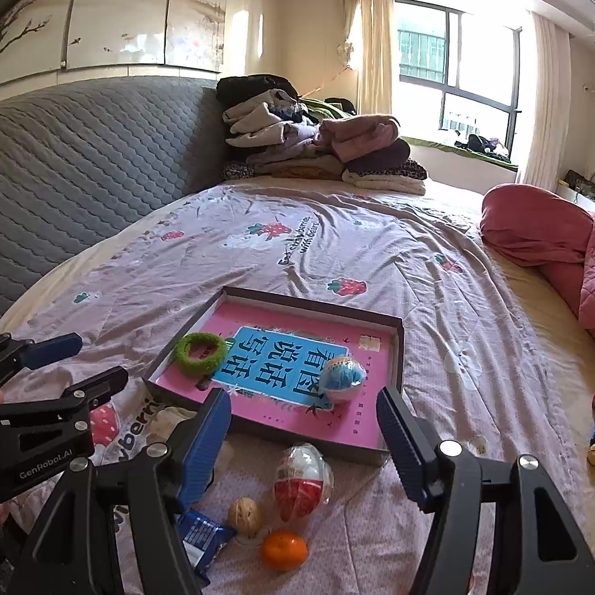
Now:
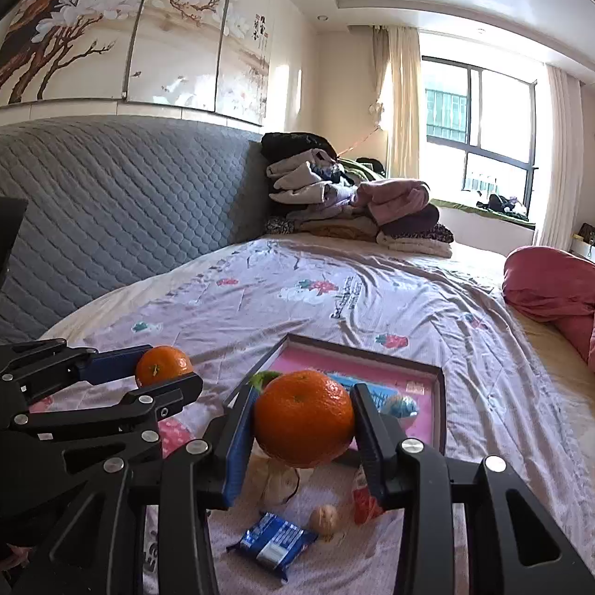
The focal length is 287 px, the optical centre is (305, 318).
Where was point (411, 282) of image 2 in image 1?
[375, 220]
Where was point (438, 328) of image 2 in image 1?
[403, 270]
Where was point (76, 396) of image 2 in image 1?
[20, 383]
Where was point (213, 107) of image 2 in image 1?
[163, 59]
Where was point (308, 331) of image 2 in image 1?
[250, 282]
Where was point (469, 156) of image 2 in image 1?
[447, 96]
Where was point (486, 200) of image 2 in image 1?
[465, 140]
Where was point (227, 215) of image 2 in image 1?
[180, 166]
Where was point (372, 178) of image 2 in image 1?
[340, 116]
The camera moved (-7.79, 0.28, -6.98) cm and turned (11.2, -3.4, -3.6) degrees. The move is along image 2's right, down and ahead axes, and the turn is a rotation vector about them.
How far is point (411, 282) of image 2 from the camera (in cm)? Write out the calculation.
In image 1: (375, 220)
Lens distortion: too large to triangulate
Depth by eye ≈ 88.5 cm
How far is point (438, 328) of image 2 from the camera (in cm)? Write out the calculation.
In image 1: (403, 270)
Lens distortion: too large to triangulate
Depth by eye ≈ 64.9 cm
